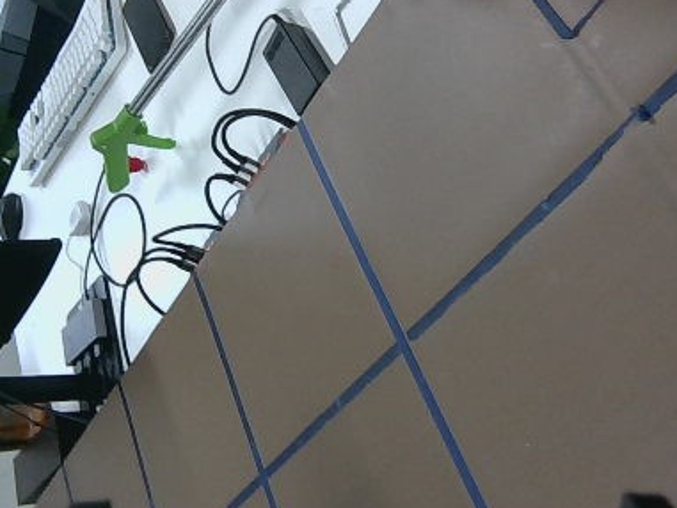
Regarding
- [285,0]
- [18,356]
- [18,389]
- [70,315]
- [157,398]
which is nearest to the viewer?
[285,0]

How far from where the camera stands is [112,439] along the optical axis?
3.490ft

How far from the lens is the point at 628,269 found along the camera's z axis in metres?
0.498

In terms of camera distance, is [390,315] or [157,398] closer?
[390,315]

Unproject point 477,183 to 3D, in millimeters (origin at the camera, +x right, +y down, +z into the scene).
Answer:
(98, -50, 588)

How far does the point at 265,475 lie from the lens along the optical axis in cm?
79.2

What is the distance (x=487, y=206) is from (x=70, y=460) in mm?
838

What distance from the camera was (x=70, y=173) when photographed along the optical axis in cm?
140.0

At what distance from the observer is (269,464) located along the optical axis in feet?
2.583

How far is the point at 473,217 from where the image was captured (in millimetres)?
591

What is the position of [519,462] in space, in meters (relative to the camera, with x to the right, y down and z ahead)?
(0.119, 0.138, 0.559)

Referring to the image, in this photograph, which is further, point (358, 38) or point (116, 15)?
point (116, 15)

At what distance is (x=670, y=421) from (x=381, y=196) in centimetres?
28.1

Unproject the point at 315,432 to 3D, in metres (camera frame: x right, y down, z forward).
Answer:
(-0.021, 0.156, 0.731)

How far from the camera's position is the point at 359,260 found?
2.258 feet

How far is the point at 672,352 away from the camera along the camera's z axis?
476 mm

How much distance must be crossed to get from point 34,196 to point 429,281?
1.121 meters

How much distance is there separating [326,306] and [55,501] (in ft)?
2.350

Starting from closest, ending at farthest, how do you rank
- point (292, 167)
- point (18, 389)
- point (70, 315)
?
point (292, 167) → point (18, 389) → point (70, 315)

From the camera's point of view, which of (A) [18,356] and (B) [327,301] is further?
(A) [18,356]

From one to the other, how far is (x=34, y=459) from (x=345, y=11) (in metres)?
0.903

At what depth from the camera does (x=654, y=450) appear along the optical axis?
485 millimetres

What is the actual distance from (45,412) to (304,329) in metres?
0.737
